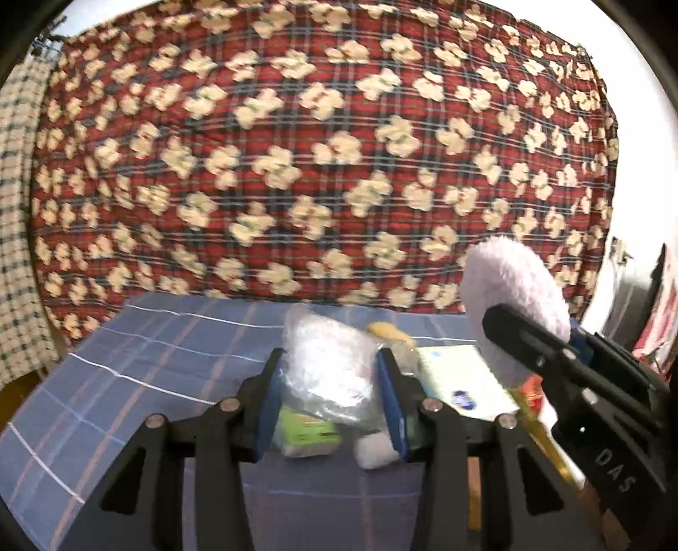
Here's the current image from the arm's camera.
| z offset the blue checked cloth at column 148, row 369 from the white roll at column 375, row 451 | 8 cm |
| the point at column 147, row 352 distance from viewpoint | 30 cm |
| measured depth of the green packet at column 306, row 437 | 19 cm |
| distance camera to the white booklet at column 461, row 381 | 25 cm |
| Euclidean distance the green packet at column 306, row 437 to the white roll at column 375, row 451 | 6 cm |
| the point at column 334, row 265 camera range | 47 cm |
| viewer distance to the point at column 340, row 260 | 47 cm |
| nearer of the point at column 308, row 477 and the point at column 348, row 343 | The point at column 348, row 343 |
